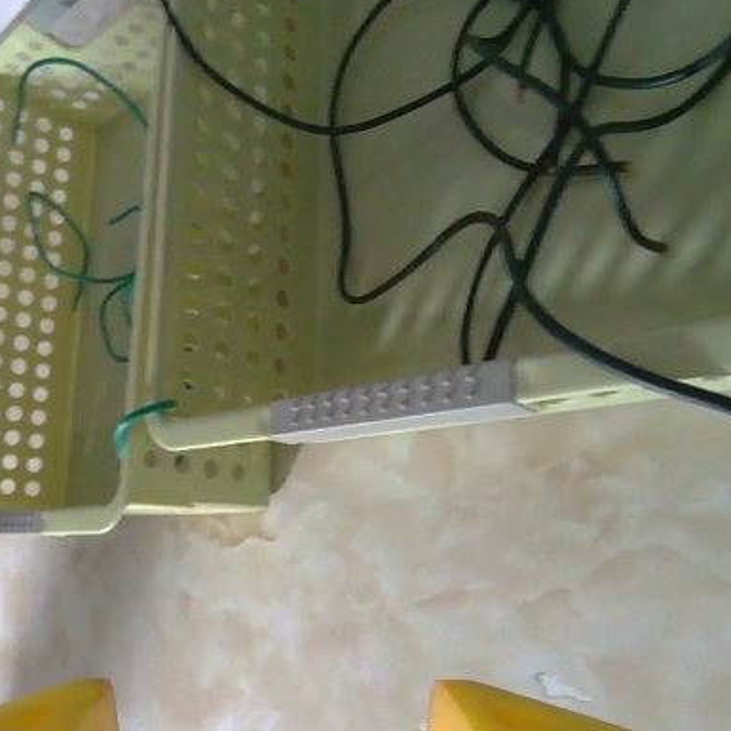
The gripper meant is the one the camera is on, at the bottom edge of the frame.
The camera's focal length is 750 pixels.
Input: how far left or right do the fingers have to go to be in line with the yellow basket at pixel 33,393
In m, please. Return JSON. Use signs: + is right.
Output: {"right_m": -0.14}
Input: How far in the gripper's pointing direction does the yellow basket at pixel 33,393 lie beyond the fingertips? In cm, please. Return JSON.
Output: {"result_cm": 36}
